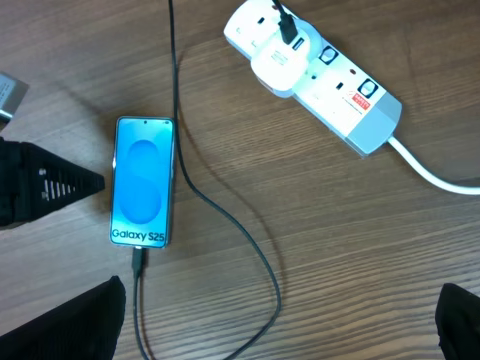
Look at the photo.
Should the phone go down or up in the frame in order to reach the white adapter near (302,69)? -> up
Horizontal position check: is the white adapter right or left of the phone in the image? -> right
